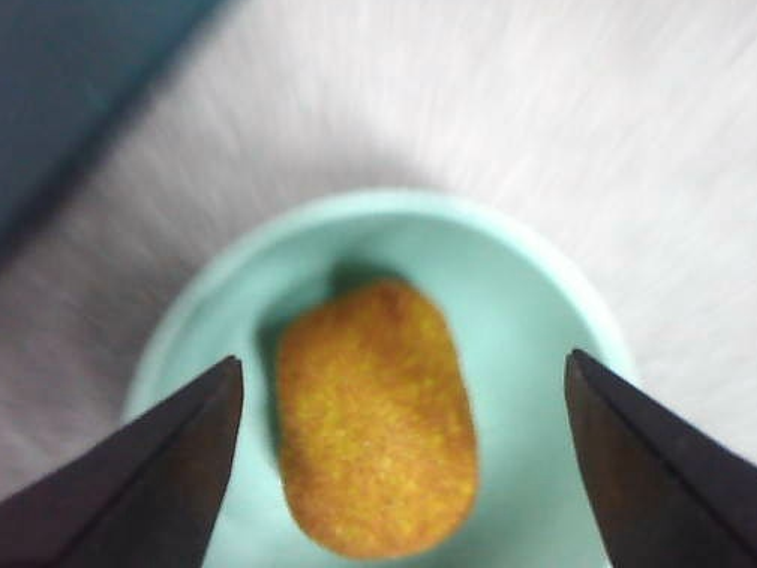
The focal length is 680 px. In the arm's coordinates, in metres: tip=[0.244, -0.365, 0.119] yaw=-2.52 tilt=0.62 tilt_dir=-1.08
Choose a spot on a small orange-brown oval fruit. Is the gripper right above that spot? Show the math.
Small orange-brown oval fruit: at (377, 418)
Spot straight below the gripper: (393, 376)
Offset right in the image: about -0.004 m
Offset up in the image: about -0.011 m
Image right, in the arm's axes = (cos(yaw), sin(yaw)) = (cos(-2.52), sin(-2.52)) = (-0.813, -0.582)
Image up, in the arm's axes = (-sin(yaw), cos(yaw)) = (0.582, -0.813)
Move = offset right * image right + offset up * image up = -0.004 * (-0.813, -0.582) + (-0.011) * (0.582, -0.813) = (-0.003, 0.011) m
New position = tip + move = (0.244, -0.365) + (-0.003, 0.011) = (0.241, -0.354) m
Distance to move = sqrt((-0.003)^2 + 0.011^2) = 0.011 m
Lined up (within 0.02 m)? 0.011 < 0.02, so yes
